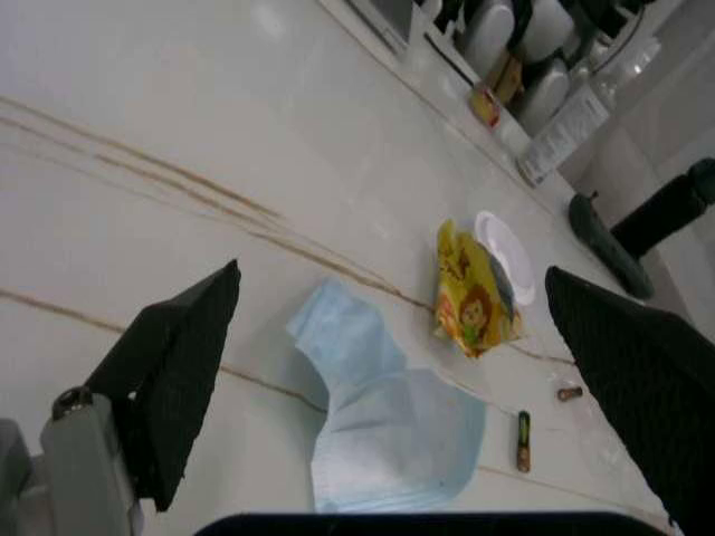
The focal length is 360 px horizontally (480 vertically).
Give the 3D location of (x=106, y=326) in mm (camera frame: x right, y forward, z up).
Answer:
(-111, 158, -19)

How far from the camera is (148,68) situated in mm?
228

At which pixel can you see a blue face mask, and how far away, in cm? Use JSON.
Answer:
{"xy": [385, 419], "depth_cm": 23.1}

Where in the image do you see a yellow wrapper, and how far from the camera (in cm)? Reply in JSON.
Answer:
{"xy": [474, 293], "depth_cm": 30.7}

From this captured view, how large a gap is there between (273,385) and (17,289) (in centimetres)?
11.3

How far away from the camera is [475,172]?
48.4cm

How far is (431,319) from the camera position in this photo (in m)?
0.301

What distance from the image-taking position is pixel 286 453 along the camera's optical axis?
184 millimetres

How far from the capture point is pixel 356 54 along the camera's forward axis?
0.412 meters

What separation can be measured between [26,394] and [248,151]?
0.526ft

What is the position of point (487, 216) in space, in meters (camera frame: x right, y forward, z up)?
(0.156, 0.431, 0.049)

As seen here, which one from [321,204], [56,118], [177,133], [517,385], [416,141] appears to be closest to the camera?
[56,118]

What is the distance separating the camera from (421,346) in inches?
11.03

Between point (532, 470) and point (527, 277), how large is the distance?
176mm

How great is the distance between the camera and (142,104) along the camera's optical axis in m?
0.215

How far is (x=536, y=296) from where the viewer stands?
0.445 meters

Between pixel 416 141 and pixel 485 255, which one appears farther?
pixel 416 141

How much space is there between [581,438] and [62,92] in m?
0.475

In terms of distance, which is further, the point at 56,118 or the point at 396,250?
the point at 396,250
